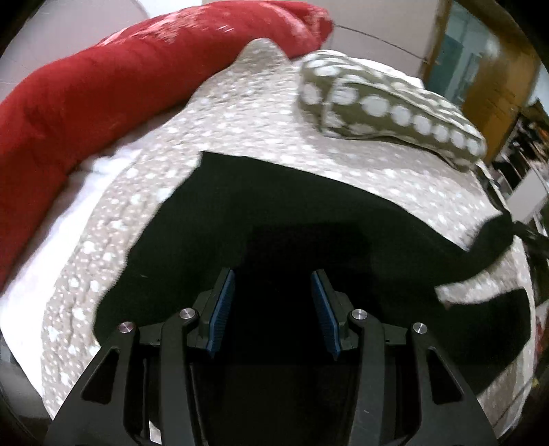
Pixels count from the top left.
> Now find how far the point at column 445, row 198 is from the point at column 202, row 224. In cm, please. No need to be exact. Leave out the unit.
34
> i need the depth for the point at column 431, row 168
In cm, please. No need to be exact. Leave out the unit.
28
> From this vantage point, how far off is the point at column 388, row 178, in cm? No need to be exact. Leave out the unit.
25
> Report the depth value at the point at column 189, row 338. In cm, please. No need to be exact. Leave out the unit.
7
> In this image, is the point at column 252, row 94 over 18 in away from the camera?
No.
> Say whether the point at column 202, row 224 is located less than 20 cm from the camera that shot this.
Yes.
